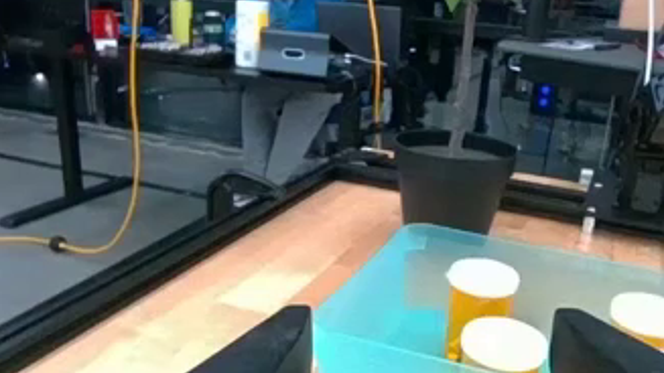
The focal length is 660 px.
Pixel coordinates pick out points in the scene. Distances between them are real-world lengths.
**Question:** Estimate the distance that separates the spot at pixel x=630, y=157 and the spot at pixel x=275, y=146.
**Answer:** That's roughly 76.1 inches.

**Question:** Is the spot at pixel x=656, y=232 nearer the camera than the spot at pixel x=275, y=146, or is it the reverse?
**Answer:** Pretty sure it's the spot at pixel x=656, y=232.

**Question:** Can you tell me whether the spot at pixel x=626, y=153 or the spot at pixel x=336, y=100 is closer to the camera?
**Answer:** The nearer one is the spot at pixel x=626, y=153.

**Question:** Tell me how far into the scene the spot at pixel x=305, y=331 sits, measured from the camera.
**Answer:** Approximately 3.9 inches.

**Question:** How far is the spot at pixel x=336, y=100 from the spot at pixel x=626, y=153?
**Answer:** They're about 67.0 inches apart.

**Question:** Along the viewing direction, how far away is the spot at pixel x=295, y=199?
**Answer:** The spot at pixel x=295, y=199 sits about 28.3 inches away.

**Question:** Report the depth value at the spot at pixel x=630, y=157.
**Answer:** The camera is 26.6 inches from the spot at pixel x=630, y=157.

